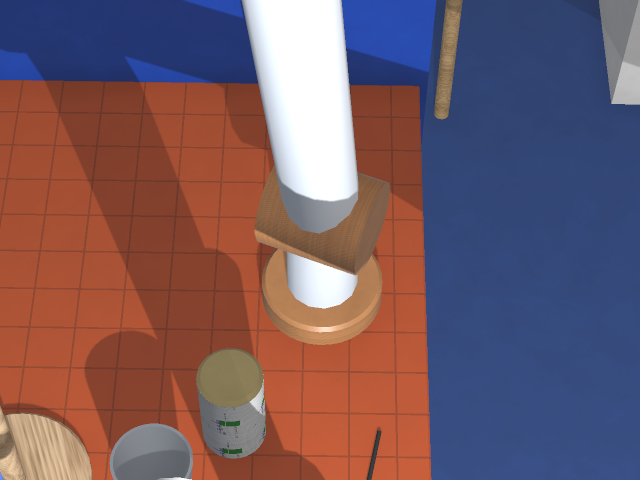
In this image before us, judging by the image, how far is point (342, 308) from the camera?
1628 millimetres

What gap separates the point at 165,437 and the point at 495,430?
1.11 metres

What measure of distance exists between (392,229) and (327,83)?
50.2cm

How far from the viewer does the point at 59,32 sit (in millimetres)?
1776

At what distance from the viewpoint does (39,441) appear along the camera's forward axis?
1.56m

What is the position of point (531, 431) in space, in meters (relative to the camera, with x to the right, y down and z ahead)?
(0.348, 0.315, 2.484)

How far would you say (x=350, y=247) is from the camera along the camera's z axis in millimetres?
1493

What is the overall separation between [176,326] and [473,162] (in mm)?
1242

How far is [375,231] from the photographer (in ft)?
5.10

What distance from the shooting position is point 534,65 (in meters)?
2.92

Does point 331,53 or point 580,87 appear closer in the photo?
point 331,53

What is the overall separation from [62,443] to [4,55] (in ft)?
1.68

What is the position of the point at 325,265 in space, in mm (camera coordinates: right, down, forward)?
(6, 26, 1557)

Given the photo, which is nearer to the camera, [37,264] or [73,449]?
[73,449]

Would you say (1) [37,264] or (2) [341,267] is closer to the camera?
(2) [341,267]

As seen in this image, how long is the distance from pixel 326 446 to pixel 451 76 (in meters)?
1.30

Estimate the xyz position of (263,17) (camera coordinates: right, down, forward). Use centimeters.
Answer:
(-4.3, -16.9, 114.8)

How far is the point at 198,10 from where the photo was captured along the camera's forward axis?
1.74 m

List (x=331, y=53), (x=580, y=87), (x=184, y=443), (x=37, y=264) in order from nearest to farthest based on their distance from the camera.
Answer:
(x=331, y=53), (x=184, y=443), (x=37, y=264), (x=580, y=87)

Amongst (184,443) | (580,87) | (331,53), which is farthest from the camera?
(580,87)

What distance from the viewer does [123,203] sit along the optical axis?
5.730 ft

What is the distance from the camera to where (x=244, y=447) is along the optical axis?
1.54 metres

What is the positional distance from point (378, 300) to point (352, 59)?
1.079 feet
